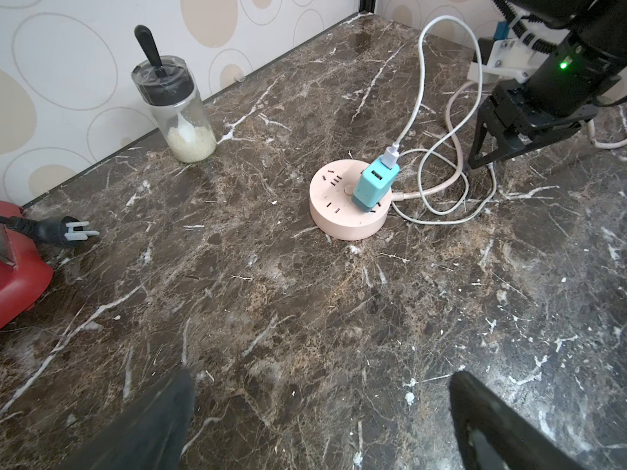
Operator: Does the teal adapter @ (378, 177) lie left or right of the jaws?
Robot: right
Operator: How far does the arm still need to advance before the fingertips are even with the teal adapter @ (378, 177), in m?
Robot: 0.201
